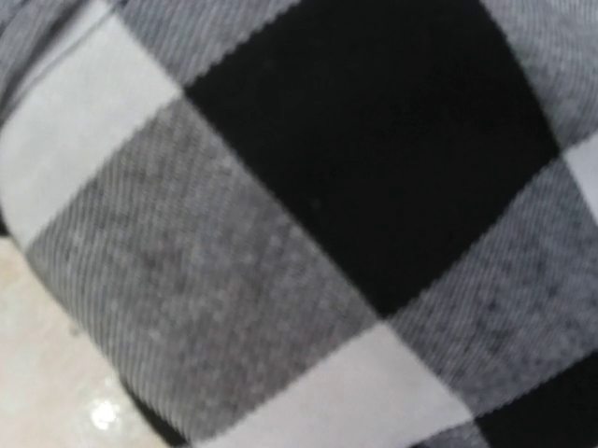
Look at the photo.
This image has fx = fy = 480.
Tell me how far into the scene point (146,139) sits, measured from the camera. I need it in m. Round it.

0.06 m

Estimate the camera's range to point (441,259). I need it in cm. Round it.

6 cm

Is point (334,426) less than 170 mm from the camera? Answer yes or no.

Yes

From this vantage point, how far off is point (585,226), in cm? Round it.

6 cm

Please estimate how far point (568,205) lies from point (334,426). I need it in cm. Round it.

5 cm

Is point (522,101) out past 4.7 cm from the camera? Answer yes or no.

Yes

